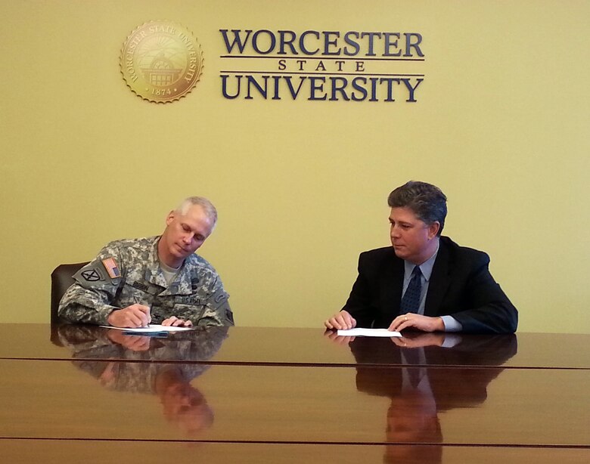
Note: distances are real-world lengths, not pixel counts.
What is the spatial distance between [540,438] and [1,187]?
3.50 meters

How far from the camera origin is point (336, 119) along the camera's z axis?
4047 millimetres

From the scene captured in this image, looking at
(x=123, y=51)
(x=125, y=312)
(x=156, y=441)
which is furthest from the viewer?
(x=123, y=51)

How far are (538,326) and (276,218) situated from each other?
5.19 feet

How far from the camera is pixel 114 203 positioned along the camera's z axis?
13.3 feet

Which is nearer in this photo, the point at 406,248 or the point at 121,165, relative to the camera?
the point at 406,248

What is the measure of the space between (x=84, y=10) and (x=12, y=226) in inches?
49.9

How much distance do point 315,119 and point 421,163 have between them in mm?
641

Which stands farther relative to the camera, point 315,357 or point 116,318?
point 116,318

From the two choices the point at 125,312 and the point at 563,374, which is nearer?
the point at 563,374

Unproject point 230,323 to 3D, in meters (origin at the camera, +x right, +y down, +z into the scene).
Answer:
(-0.29, 0.41, 3.31)

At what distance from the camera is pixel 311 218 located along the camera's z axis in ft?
13.3

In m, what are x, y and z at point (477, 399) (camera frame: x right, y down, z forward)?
(0.41, 0.38, 1.65)

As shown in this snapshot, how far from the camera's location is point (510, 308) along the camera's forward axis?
9.80 feet

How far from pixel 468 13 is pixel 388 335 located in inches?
84.4

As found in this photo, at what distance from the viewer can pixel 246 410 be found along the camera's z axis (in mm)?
1491

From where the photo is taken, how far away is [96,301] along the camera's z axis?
2996mm

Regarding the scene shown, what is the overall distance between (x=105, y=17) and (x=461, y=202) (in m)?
2.23

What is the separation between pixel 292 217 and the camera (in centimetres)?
405

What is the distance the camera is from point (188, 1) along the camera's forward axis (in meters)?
4.02

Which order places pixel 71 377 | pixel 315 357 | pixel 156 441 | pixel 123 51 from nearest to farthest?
pixel 156 441
pixel 71 377
pixel 315 357
pixel 123 51

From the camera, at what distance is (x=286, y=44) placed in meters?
4.02

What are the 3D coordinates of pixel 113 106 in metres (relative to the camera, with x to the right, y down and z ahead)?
(-1.01, -0.70, 4.06)
